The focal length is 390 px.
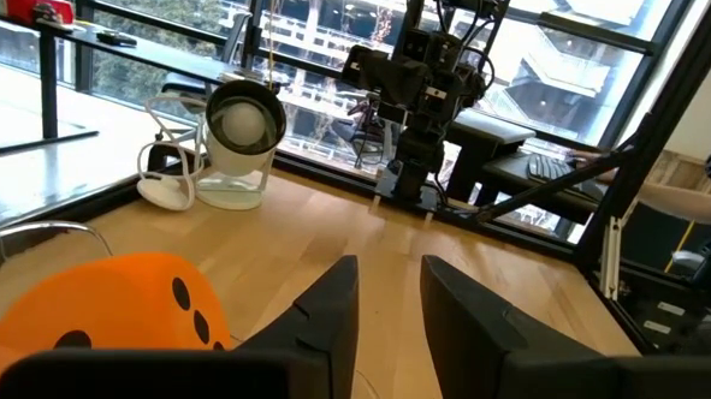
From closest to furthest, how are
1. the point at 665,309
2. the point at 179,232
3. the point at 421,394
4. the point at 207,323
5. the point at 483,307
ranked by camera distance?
the point at 483,307 < the point at 207,323 < the point at 421,394 < the point at 179,232 < the point at 665,309

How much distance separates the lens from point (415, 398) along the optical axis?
342 mm

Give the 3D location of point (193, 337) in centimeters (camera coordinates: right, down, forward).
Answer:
(-9.0, 7.7, 21.3)

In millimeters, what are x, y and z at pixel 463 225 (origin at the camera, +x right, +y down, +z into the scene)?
(225, 54, 815)

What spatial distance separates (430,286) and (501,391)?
35mm

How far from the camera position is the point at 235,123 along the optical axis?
0.63 meters

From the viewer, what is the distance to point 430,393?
35.3 cm

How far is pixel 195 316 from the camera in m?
0.22

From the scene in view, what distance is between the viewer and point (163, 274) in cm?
20.9

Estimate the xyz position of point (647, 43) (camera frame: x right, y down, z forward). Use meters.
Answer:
(1.912, -1.019, 2.567)

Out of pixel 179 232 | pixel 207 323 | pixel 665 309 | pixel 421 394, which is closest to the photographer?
pixel 207 323

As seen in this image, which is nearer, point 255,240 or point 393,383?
point 393,383

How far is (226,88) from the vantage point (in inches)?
24.30

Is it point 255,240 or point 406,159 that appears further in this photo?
point 406,159

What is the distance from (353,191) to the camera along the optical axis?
2.715 ft

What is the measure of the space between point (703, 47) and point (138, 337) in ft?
2.77

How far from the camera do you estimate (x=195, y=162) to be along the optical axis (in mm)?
670

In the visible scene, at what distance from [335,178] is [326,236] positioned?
25.0cm

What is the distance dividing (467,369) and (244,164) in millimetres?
607

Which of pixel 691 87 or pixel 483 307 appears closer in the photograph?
pixel 483 307

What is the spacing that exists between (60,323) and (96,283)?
0.087ft

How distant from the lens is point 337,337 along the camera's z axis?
0.209 ft

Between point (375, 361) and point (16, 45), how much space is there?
3.82 m
